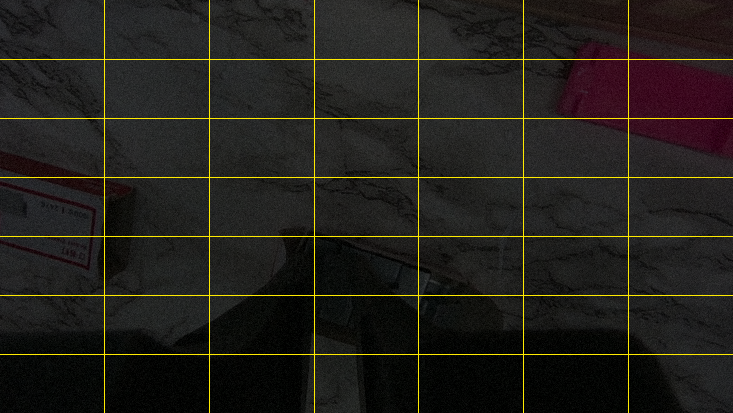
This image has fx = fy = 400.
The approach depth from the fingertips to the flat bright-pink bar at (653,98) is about 36 mm.
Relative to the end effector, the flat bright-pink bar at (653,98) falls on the right.
